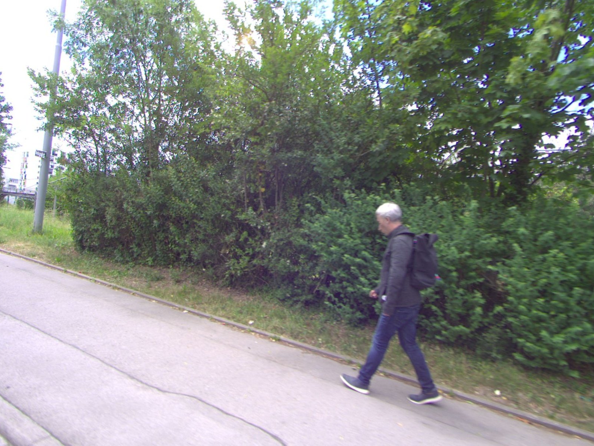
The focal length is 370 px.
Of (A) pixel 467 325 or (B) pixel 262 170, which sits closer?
(A) pixel 467 325

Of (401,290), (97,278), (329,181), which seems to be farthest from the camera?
(97,278)

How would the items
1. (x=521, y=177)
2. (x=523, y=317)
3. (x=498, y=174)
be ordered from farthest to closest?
1. (x=521, y=177)
2. (x=498, y=174)
3. (x=523, y=317)

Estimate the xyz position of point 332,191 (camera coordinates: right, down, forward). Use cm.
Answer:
(57, -49, 594)

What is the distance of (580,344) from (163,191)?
7353 millimetres

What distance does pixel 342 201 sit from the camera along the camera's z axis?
19.7 ft

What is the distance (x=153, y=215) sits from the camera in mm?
7794

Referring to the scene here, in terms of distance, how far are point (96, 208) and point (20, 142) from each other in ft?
67.5

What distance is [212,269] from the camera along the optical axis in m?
6.90

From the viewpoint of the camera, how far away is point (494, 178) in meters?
6.01

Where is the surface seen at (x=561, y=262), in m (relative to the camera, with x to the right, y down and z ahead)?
(2.96, 0.43, 4.22)

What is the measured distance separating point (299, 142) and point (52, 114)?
287 inches

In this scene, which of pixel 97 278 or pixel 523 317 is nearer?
pixel 523 317

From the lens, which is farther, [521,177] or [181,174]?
[181,174]

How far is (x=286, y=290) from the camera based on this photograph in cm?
618

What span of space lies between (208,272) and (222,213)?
4.44 ft

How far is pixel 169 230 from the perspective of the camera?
315 inches

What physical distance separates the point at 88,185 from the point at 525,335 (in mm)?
9503

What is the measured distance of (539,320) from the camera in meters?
4.28

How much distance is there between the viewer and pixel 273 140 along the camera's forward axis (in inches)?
225

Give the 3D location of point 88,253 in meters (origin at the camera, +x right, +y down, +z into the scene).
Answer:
(-5.34, 0.74, 9.17)

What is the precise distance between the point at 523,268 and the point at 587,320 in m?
0.76

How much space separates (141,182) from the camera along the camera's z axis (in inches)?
321
